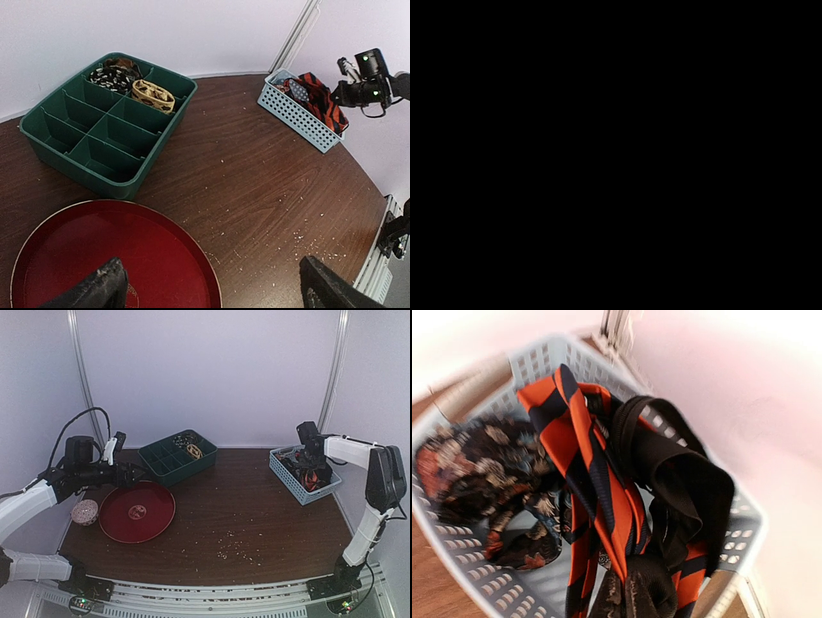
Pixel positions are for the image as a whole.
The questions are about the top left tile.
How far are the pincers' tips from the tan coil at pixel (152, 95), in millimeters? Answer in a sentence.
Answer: The tan coil at pixel (152, 95) sits 362 millimeters from the gripper's fingertips.
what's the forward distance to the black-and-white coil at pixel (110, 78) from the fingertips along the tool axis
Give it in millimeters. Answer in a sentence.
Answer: The remaining forward travel before the fingers are even with the black-and-white coil at pixel (110, 78) is 380 millimeters.
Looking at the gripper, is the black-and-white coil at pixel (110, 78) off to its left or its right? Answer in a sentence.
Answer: To line up with the black-and-white coil at pixel (110, 78), the gripper must shift left.
